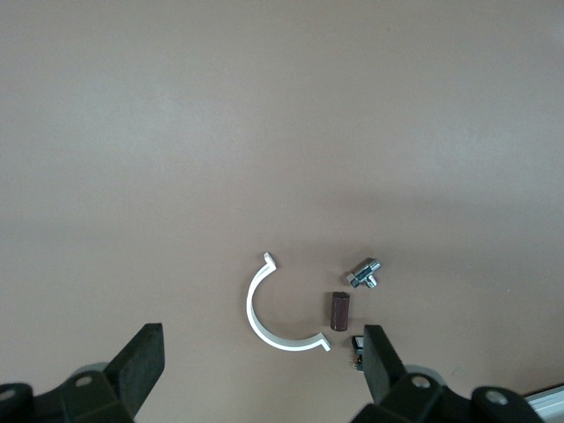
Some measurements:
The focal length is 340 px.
The horizontal offset in the image from the tool tip to the white curved clip at pixel column 256, row 327 is 3.7 cm left.
Depth-wise, along the approach, the white curved clip at pixel column 256, row 327 lies in front of the fingers by 39.7 cm.
